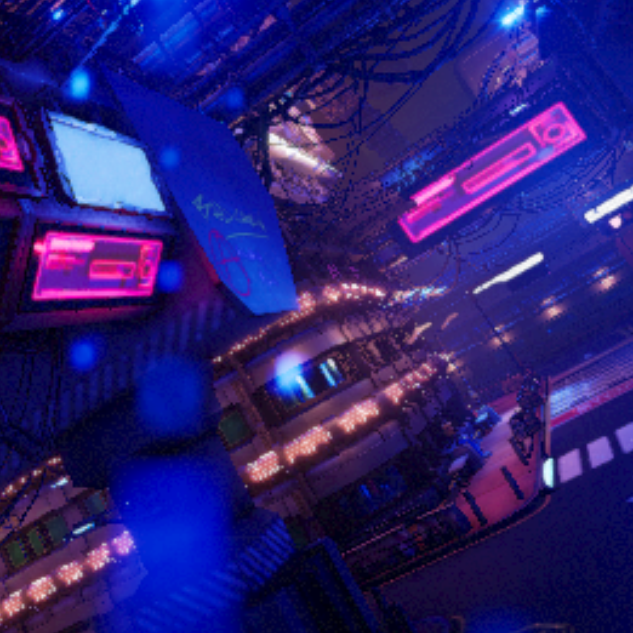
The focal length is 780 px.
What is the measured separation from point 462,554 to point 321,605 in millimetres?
8774

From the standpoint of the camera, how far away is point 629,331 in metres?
58.4

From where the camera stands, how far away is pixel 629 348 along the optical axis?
4970cm

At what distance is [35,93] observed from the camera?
12794 mm

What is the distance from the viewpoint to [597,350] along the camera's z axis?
187 feet

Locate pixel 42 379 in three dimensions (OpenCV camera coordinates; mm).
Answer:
(-5873, 1320, 16052)

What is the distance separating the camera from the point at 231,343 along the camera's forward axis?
1799 centimetres

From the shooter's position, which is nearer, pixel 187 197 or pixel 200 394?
pixel 187 197

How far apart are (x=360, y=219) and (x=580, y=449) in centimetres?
1715

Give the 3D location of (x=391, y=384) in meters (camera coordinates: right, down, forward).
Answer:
(2.73, 2.53, 33.49)

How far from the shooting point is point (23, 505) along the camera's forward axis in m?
35.2

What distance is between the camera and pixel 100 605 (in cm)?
3386

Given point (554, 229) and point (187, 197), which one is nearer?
point (187, 197)

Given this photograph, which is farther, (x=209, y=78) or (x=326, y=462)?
(x=326, y=462)

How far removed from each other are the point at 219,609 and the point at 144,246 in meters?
7.44

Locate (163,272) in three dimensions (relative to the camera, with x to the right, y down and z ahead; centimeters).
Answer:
(-306, -89, 1499)

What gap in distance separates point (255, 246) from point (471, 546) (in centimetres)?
1214

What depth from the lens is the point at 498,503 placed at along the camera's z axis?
27678 millimetres

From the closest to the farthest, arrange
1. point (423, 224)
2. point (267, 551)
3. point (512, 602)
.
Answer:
point (267, 551)
point (512, 602)
point (423, 224)

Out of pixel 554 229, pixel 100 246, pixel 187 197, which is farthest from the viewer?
pixel 554 229

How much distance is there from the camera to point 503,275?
172 feet

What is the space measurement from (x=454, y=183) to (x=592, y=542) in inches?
1406

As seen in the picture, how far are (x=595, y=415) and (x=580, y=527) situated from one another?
1408cm
